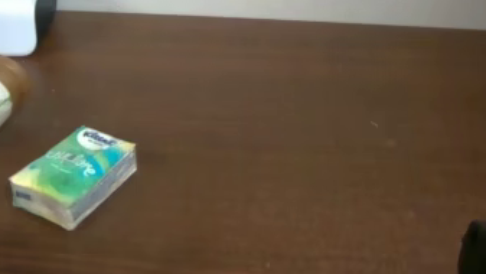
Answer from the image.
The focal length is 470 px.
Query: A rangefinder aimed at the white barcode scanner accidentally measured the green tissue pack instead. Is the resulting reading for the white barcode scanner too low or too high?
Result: Too low
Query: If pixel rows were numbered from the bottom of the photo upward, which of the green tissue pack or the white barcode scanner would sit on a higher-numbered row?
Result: The white barcode scanner
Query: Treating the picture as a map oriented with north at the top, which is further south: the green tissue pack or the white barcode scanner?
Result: The green tissue pack
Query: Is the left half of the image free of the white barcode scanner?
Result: No
